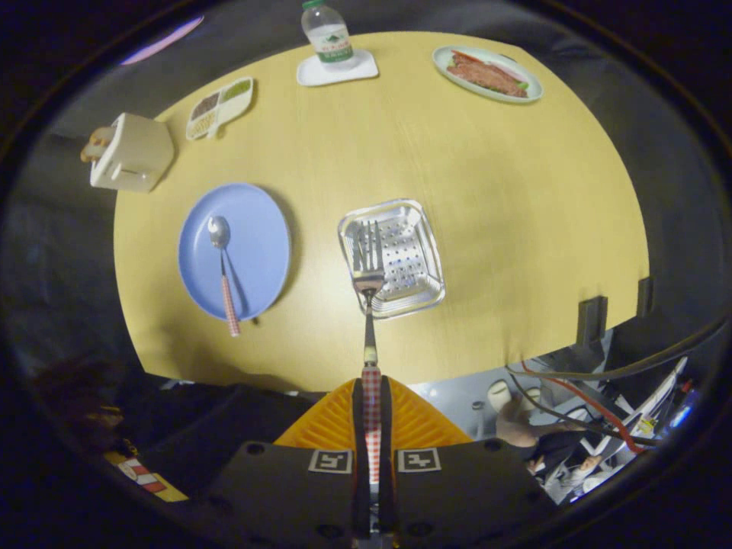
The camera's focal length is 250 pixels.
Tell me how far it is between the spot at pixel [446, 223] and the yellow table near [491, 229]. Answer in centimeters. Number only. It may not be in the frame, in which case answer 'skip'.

5.9

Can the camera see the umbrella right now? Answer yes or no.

No.

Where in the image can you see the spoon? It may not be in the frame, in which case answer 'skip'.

[223, 275]

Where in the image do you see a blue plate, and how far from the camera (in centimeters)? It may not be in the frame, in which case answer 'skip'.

[255, 236], 32.2 centimeters

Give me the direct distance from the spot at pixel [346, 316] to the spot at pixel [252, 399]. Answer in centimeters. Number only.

20.2

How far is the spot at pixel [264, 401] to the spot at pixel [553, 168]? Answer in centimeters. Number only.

57.6

